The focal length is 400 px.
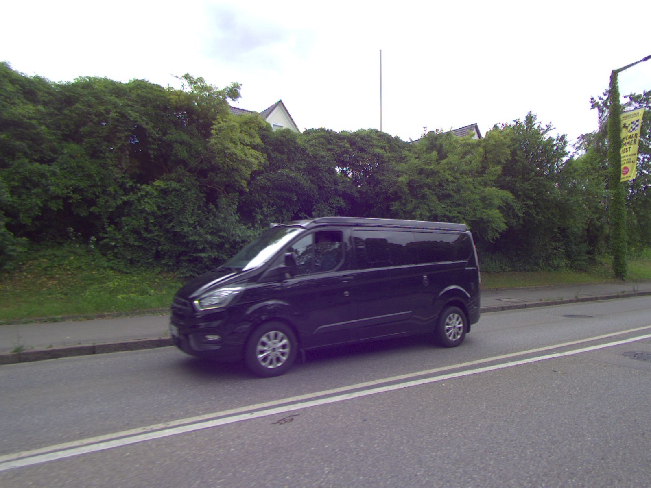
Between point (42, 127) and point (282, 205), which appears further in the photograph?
point (282, 205)

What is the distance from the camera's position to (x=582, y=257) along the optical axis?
23.7 m

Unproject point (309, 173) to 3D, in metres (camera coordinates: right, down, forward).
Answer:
(-0.57, -2.38, 13.97)

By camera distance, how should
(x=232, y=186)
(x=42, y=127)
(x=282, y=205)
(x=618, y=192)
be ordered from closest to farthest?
(x=42, y=127) → (x=232, y=186) → (x=282, y=205) → (x=618, y=192)

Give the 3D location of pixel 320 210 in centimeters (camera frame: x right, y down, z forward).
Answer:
(-17, -114, 1394)

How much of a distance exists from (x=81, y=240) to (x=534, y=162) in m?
18.6

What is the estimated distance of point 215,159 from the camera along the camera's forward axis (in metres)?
11.9

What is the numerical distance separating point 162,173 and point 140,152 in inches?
62.1

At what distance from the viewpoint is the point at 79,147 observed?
10.3 m

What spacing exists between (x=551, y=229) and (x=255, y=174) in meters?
15.5

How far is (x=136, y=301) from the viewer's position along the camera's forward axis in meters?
9.06

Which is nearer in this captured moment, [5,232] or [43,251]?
[5,232]

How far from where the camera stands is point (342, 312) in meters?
5.77

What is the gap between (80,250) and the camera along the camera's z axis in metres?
10.6

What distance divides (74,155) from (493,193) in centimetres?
1404

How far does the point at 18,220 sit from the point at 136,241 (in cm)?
292

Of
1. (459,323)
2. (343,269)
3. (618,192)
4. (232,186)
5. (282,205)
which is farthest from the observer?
(618,192)

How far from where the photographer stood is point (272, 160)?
43.5ft

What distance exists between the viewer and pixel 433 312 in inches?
255

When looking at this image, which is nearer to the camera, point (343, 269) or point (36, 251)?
point (343, 269)

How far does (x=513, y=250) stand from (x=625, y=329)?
12.7 metres

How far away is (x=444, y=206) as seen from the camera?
14.3m

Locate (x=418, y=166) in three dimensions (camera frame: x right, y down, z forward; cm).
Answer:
(371, -293, 1586)
